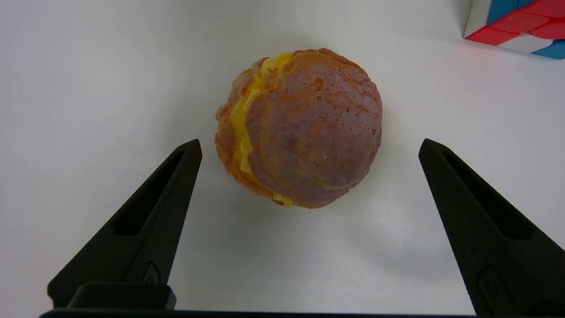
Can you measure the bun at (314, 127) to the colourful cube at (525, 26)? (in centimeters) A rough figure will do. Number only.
13
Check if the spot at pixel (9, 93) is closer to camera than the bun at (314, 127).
No.
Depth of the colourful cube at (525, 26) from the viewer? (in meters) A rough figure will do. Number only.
0.14
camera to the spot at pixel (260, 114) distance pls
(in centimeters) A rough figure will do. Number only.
10
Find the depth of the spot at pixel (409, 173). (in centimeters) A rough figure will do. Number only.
18
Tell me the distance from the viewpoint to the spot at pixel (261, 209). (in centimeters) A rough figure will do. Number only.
18
